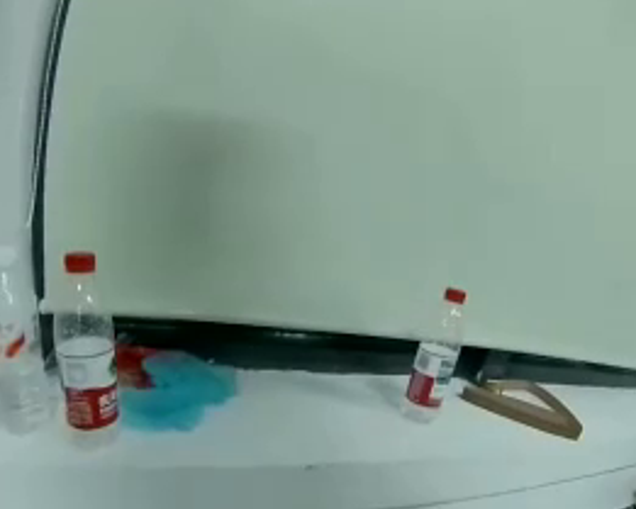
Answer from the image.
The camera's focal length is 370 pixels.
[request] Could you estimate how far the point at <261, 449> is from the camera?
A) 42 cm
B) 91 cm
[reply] A
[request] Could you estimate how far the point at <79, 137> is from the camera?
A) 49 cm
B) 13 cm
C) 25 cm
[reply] A
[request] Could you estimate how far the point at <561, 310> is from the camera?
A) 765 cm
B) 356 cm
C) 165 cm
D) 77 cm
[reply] D
